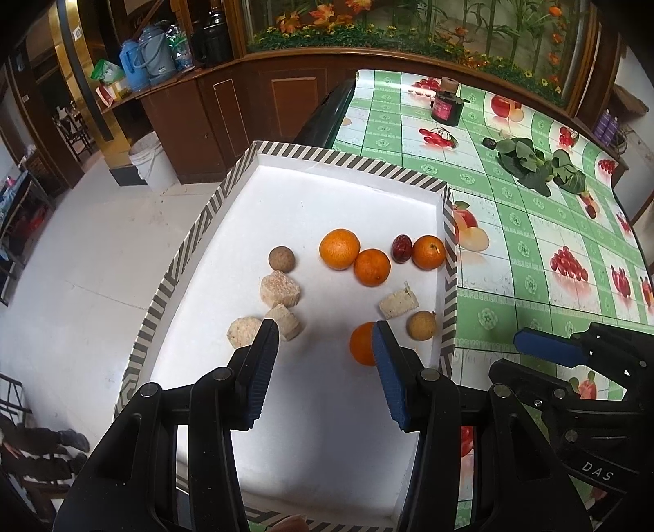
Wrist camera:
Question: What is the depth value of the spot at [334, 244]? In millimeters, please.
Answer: 202

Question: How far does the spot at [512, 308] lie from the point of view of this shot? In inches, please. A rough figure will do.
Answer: 8

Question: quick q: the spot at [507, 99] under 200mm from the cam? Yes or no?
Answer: No

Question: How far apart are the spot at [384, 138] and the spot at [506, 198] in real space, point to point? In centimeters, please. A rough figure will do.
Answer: 21

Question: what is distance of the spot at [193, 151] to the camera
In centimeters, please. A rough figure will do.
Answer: 124

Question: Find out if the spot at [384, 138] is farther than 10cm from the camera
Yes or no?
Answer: Yes

